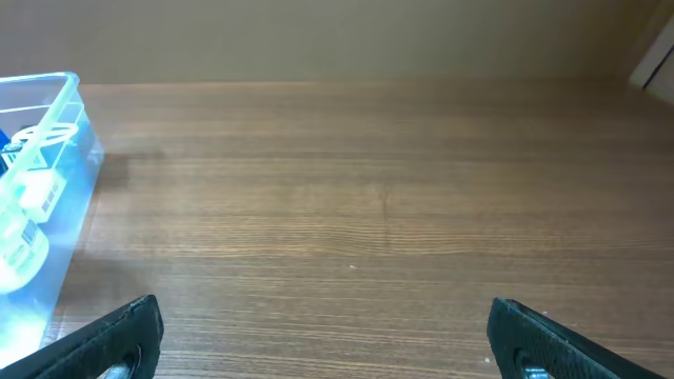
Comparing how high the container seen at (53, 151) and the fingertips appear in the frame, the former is higher.
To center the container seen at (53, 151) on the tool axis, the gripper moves 280 mm to the left and 34 mm down.
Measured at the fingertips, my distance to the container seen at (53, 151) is 374 mm.
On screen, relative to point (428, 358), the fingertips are higher.
